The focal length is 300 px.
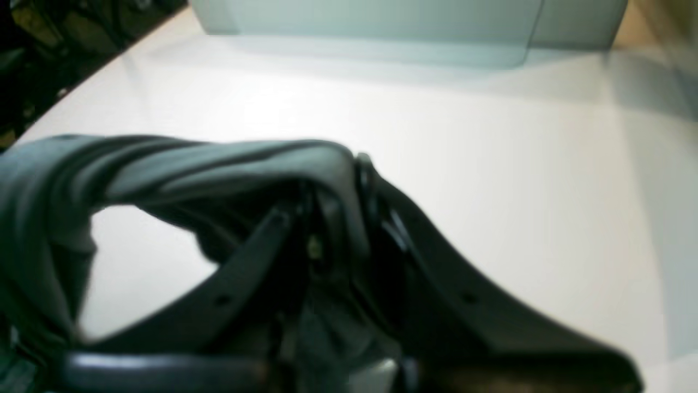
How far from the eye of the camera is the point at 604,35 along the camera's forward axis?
408 mm

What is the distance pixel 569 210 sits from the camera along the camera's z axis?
0.932ft

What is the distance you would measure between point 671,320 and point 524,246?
0.352 ft

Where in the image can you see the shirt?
(163, 170)

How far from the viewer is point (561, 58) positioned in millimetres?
435

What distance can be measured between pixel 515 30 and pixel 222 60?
49.3 centimetres

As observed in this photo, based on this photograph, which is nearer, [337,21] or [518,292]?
[518,292]

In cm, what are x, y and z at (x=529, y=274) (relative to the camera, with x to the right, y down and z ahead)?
(15.2, 6.6, 25.1)

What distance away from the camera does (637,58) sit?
0.417 meters

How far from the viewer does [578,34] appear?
1.357ft

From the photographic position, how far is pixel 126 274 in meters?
0.297

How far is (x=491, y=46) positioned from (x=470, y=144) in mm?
218

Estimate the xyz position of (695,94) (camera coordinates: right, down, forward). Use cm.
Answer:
(42.7, -12.6, 36.0)

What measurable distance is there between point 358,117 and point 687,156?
363mm

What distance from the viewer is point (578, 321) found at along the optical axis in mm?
225

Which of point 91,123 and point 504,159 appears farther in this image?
point 91,123

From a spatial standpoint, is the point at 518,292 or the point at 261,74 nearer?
the point at 518,292

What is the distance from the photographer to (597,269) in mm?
247
